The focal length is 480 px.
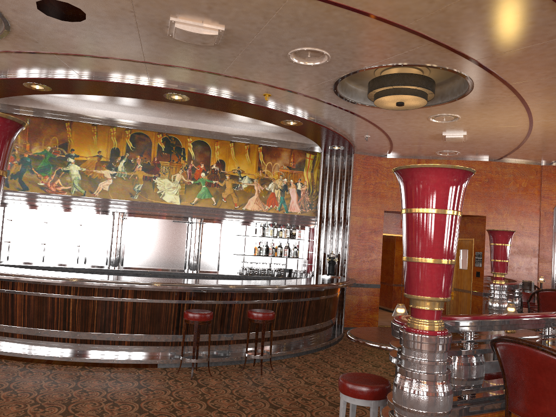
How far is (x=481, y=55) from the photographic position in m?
4.75

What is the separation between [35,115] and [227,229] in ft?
13.0

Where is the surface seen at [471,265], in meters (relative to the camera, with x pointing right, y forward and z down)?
(4.03, 10.01, 1.04)

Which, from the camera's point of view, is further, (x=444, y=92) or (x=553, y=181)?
(x=553, y=181)

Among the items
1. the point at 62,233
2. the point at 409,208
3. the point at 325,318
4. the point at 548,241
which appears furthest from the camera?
the point at 548,241

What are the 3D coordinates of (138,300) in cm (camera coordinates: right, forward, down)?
(-173, 599, 106)

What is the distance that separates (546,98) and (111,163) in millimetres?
6941

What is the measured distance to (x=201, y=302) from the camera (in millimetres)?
6224

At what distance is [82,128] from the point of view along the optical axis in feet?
28.3

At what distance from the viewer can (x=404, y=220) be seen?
90.7 inches

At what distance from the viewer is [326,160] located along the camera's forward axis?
387 inches

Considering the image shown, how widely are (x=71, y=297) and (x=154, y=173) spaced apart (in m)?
3.55

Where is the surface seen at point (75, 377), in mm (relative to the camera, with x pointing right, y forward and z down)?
(-2245, 5330, 1792)

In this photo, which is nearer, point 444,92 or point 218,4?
point 218,4

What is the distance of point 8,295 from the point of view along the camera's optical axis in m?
6.01

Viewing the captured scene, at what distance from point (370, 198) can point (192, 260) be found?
12.4 ft

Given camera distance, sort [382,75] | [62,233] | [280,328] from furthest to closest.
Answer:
[62,233] → [280,328] → [382,75]

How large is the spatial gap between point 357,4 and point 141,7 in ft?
6.11

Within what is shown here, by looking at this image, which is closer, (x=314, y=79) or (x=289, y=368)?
(x=314, y=79)

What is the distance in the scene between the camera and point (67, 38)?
198 inches

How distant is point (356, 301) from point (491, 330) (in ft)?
22.6

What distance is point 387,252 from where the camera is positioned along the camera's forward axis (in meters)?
13.2

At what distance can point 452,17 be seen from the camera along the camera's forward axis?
159 inches
